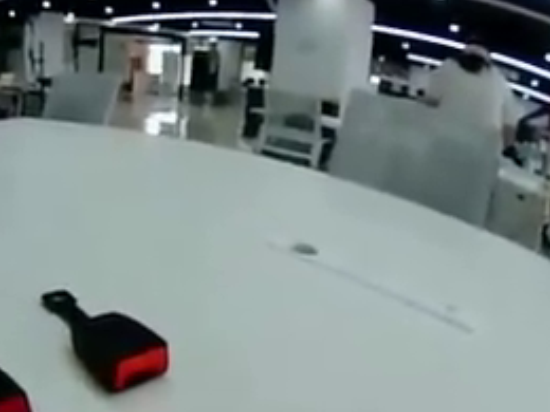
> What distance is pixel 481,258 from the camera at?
Pixel 481,258 is at a depth of 81.1 cm.
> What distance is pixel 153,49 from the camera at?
Pixel 153,49 is at a depth of 626.5 cm.
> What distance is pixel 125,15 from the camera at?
Pixel 125,15 is at a depth of 620.5 cm.
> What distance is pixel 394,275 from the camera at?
Pixel 394,275 is at a depth of 61.5 cm.
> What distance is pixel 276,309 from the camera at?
Pixel 276,309 is at a depth of 45.1 cm.
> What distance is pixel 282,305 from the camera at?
Pixel 282,305 is at a depth of 46.1 cm.
